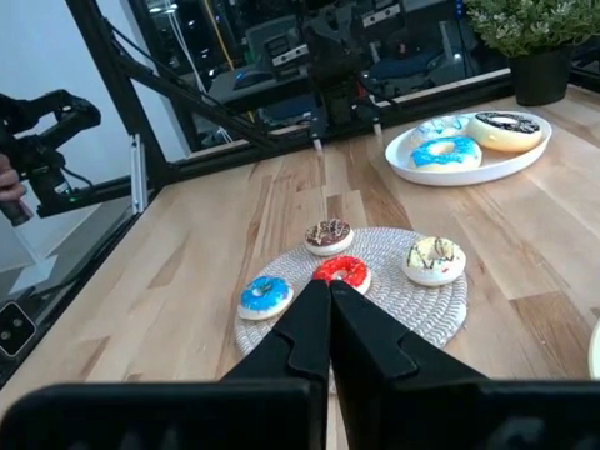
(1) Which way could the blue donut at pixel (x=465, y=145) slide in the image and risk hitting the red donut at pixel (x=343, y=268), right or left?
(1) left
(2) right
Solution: 1
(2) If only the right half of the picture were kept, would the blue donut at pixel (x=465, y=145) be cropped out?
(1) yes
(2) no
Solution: 2
